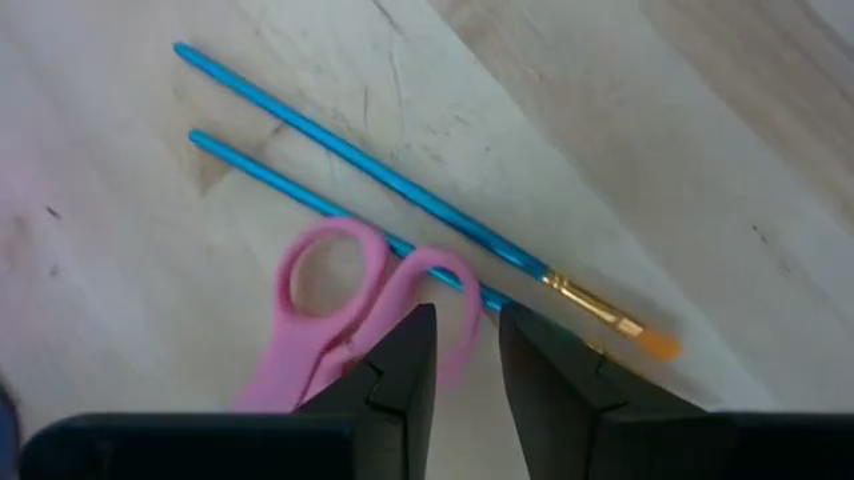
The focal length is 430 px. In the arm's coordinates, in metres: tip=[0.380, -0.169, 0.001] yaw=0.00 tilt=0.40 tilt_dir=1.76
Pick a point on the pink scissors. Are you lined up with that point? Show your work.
Pink scissors: at (318, 344)
Going straight down, the gripper lands at: (470, 314)
Gap right in the image ~ -0.041 m
Gap up in the image ~ -0.008 m
Image right, in the arm's axes = (cos(yaw), sin(yaw)) = (cos(0.00), sin(0.00)) = (1.000, 0.000)
Image up, in the arm's axes = (-sin(yaw), cos(yaw)) = (0.000, 1.000)
Move = gap right * image right + gap up * image up = -0.041 * (1.000, 0.000) + (-0.008) * (0.000, 1.000) = (-0.041, -0.008) m
Goal = tip + move = (0.380, -0.169) + (-0.041, -0.008) = (0.339, -0.177) m
Distance to move = sqrt((-0.041)**2 + (-0.008)**2) = 0.042 m
Lined up (within 0.02 m)? 0.042 >= 0.02, so no
